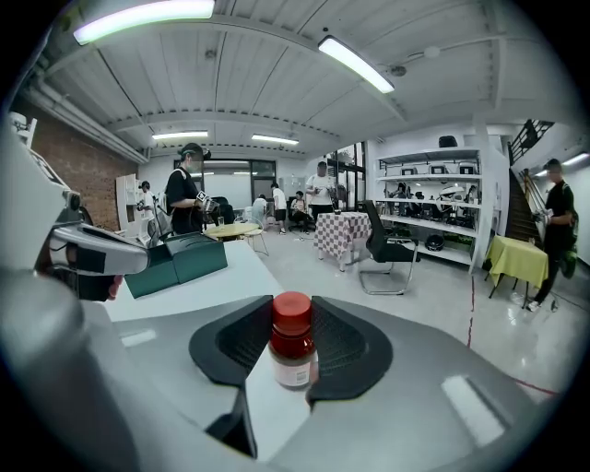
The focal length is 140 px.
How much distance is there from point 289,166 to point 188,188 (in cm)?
440.4

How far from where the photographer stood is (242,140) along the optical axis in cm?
366.0

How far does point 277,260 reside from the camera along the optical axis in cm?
233.8

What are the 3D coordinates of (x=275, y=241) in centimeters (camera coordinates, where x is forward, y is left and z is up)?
(347.2, 46.3, -26.4)

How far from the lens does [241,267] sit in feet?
1.278

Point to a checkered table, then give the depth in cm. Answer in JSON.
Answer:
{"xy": [340, 230], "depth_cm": 178.2}

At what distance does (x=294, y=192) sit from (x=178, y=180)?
13.993 feet

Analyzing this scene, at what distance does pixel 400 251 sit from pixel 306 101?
291.0 centimetres

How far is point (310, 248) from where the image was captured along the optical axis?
2.890 meters

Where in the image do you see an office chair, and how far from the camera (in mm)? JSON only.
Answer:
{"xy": [383, 248], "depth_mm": 1191}

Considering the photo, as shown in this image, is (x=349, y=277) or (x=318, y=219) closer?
(x=349, y=277)

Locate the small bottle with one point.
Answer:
[292,356]

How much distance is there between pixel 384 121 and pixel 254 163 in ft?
13.393

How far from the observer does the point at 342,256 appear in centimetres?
173.1

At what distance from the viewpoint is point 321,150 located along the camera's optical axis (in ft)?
14.324

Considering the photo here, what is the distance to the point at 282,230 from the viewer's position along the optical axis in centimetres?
417.3

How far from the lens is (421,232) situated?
2240mm

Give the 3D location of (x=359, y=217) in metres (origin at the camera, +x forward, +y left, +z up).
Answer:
(1.751, -0.870, 0.179)

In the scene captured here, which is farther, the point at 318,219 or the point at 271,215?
the point at 271,215

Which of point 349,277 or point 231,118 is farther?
point 231,118
